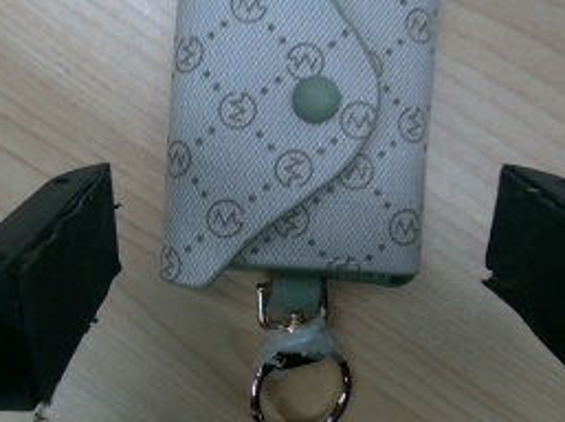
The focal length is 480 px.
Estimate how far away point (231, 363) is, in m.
0.131
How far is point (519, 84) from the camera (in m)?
0.134
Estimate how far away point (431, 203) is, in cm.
13.4
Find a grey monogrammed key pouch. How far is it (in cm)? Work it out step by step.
Pixel: (308, 5)
Edge pixels: (175, 81), (429, 99)
Span in pixels = √((429 − 175)² + (99 − 81)²) = 255 px
Actual span ≈ 6.0 cm
Depth = focal length × actual span ÷ span in pixels = 480 × 6.0 ÷ 255 = 11.3 cm
